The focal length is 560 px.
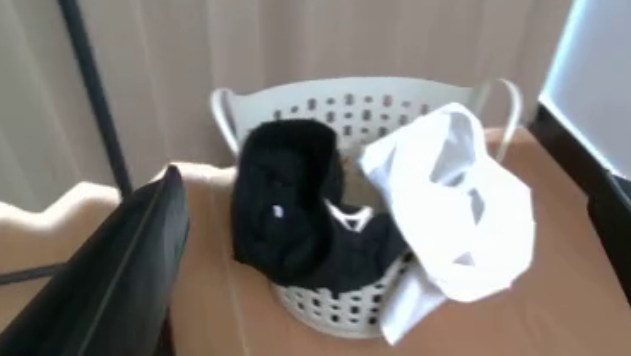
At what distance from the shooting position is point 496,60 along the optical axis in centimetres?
130.8

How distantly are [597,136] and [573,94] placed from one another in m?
0.12

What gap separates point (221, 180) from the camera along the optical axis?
130.0cm

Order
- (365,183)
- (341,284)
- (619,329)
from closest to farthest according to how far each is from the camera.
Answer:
(341,284), (365,183), (619,329)

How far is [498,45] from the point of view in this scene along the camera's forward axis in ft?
4.20

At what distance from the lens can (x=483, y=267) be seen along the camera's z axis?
2.315 ft

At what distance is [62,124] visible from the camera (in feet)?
3.77

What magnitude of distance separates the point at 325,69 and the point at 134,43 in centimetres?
38.5

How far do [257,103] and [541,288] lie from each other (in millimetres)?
654

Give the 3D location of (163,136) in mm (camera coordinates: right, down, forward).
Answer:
(-328, -89, 1235)

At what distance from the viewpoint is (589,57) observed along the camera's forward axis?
1236 millimetres

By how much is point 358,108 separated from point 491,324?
476mm

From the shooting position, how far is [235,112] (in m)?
0.90

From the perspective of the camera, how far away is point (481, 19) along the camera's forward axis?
48.12 inches

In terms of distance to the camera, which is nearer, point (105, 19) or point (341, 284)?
point (341, 284)

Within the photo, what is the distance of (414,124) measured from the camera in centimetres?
75.4

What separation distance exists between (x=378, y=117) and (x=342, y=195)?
0.34 meters

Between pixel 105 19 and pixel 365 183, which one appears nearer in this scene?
pixel 365 183

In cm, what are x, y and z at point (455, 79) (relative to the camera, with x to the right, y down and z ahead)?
(33.4, -23.2, 131.9)

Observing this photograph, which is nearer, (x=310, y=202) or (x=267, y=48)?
(x=310, y=202)

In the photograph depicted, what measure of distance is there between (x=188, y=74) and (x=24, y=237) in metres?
0.48

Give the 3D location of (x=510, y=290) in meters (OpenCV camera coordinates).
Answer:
(0.384, 0.221, 1.057)

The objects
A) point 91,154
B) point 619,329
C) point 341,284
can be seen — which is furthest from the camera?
point 91,154
